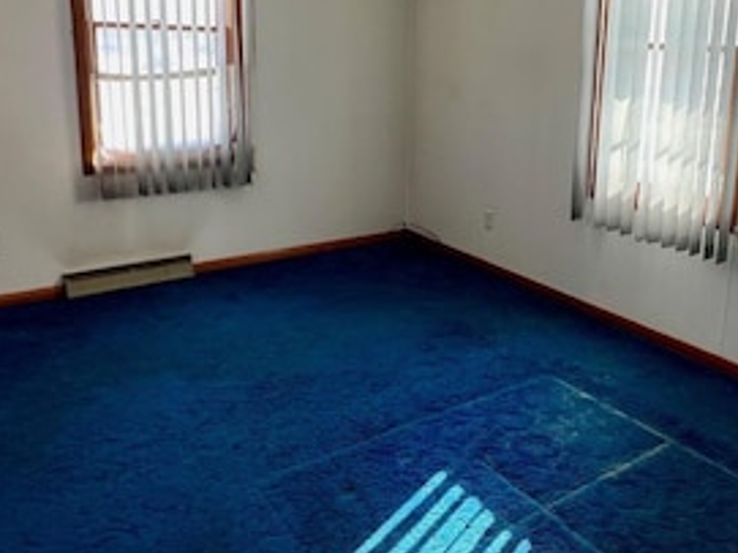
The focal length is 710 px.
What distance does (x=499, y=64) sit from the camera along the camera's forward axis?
3860 mm

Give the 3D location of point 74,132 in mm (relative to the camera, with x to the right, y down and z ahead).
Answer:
(-1423, -754, 3772)

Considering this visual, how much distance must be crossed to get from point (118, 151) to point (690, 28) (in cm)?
287

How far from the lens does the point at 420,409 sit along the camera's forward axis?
9.18 feet

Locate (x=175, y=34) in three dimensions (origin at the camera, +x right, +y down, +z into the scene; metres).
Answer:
(-0.98, -1.29, 3.79)

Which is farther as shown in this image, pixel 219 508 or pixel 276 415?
pixel 276 415

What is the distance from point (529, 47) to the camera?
3638mm

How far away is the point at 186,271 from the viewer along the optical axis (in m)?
4.24

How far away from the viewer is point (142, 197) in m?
4.05

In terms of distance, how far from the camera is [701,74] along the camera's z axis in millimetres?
2681

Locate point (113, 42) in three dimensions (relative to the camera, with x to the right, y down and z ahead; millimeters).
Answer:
(-1237, -1192, 3666)

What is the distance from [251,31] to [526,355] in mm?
2335

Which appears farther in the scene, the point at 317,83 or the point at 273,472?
the point at 317,83

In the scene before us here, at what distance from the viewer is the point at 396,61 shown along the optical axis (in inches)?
180

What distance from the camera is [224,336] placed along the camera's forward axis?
3490 mm

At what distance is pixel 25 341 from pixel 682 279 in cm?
291

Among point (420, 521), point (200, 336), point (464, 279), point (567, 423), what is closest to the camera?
point (420, 521)

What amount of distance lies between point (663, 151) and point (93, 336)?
268cm

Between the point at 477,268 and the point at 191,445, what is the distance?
2.20 m

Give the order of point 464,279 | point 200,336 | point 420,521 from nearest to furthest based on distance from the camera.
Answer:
point 420,521
point 200,336
point 464,279

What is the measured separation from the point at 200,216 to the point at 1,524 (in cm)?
222

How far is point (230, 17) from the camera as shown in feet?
12.9

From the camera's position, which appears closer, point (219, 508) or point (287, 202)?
point (219, 508)
